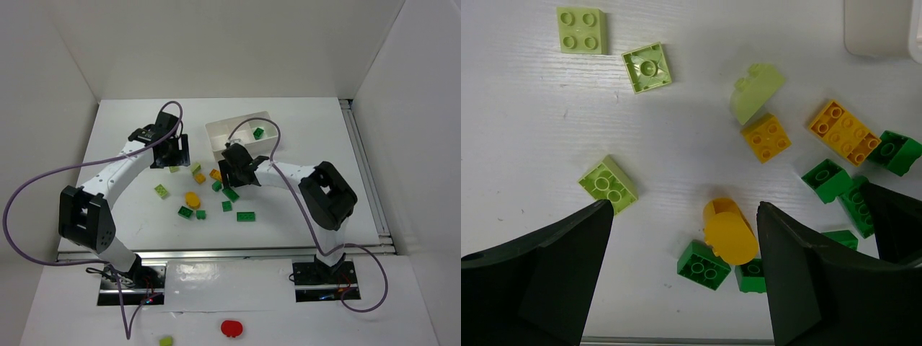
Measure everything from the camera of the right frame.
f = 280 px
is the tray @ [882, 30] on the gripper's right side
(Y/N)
Y
